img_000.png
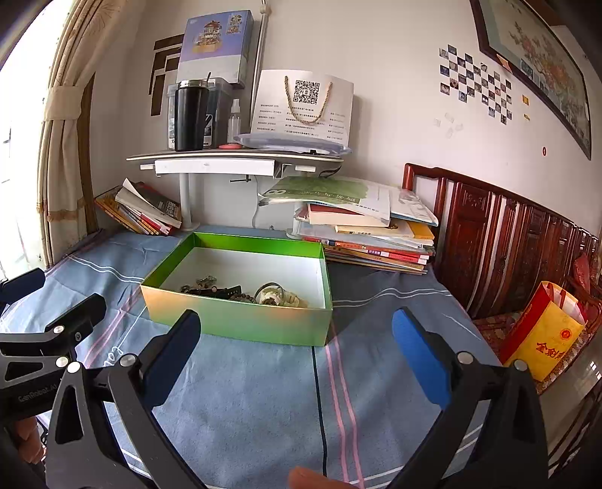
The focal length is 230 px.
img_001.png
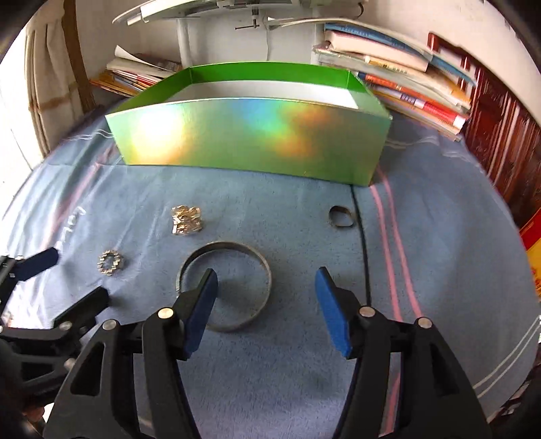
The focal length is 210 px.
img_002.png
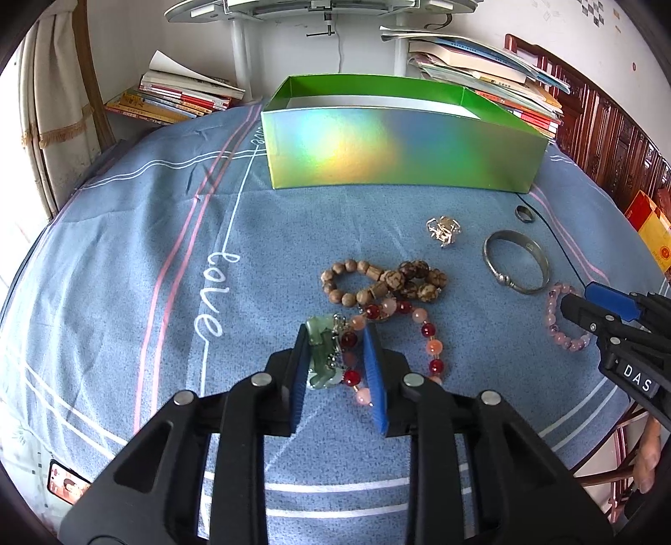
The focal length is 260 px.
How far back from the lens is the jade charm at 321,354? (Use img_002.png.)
10.8 cm
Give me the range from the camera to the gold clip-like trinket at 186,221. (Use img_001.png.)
13.9 cm
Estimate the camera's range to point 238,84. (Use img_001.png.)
28.6 cm
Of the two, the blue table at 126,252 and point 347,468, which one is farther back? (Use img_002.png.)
the blue table at 126,252
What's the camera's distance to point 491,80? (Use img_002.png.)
27.9 cm
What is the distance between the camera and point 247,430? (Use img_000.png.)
18.1 cm
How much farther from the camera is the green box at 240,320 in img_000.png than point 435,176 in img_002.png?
7.4 cm
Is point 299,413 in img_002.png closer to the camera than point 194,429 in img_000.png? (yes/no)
yes
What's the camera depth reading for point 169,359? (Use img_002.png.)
11.5 cm
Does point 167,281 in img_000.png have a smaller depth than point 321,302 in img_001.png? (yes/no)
no
